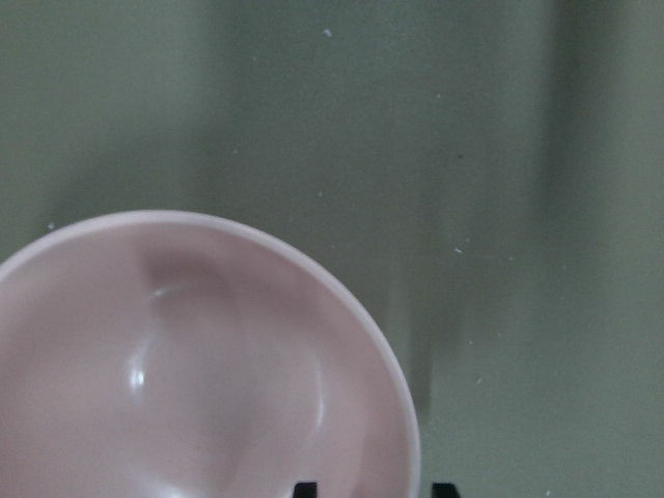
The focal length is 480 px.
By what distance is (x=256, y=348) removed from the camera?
181mm

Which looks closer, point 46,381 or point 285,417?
point 46,381

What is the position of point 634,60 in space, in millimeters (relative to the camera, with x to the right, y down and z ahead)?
(108, -67, 172)

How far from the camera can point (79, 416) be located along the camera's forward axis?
0.169 meters

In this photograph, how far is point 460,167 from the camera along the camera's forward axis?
6.94 inches

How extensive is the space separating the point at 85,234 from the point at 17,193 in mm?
72

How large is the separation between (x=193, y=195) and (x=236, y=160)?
21mm

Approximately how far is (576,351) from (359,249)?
9.1cm

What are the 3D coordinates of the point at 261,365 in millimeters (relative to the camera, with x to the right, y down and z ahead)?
(-27, 45, 182)

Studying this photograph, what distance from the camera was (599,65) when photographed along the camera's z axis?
17.2 cm

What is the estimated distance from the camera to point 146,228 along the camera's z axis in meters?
0.140

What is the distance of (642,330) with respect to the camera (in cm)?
18.1

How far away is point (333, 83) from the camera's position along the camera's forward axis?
17.4 centimetres

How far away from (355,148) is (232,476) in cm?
13.3

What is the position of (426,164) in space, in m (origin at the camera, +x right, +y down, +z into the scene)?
(0.034, -0.031, 0.176)

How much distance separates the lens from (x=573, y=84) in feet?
0.568

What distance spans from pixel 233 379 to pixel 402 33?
0.465 ft

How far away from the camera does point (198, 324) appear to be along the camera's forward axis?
7.09 inches

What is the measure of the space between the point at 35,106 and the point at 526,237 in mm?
188
